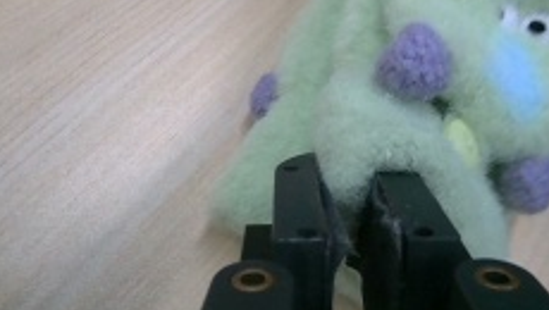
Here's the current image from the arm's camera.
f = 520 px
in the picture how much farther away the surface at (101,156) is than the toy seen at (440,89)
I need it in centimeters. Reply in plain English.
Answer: 4.3 cm behind.
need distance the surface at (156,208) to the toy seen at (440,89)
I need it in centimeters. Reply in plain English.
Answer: Approximately 7.6 cm.
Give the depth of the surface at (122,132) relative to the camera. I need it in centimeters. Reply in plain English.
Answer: The depth is 13.7 cm.
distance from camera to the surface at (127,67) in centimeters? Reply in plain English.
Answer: Maybe 14.6 cm.
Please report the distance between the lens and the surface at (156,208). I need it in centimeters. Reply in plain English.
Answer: About 13.1 cm from the camera.
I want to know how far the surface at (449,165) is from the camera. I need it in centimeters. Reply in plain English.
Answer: Around 8.9 cm.
